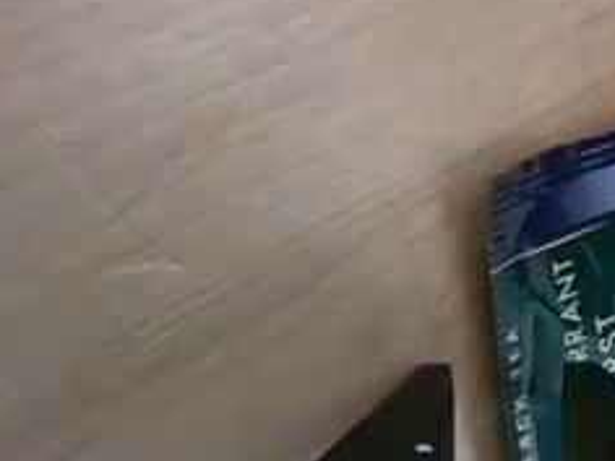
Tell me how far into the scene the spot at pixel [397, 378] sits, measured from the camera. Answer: Its depth is about 0.104 metres.
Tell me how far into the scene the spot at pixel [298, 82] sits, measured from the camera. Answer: Its depth is about 0.091 metres.
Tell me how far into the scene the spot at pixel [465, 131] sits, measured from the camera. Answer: Its depth is about 0.102 metres.
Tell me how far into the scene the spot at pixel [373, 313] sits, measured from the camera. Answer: Its depth is about 0.101 metres.
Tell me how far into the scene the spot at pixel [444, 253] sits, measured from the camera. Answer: Its depth is about 0.104 metres.
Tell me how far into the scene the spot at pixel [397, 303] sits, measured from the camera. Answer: Its depth is about 0.102 metres.
